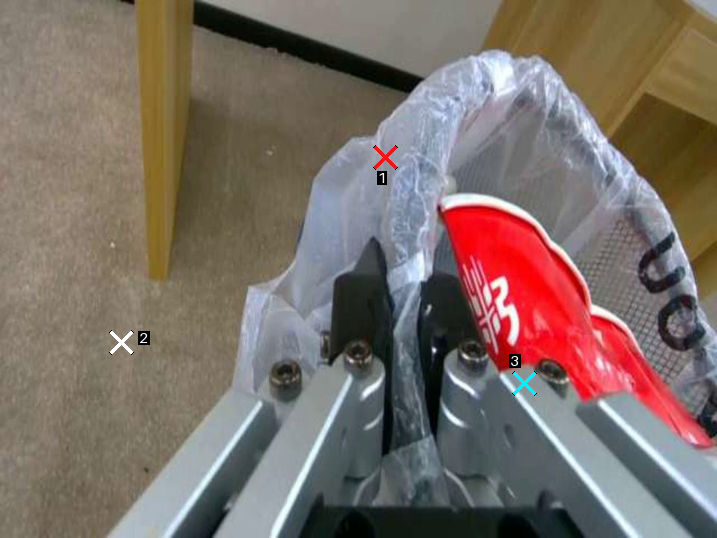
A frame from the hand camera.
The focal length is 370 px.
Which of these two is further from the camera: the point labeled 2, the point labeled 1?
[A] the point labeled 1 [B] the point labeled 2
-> B
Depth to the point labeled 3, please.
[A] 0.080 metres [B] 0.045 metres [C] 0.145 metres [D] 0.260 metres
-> A
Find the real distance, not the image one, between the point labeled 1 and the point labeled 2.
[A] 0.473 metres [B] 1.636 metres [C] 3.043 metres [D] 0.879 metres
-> A
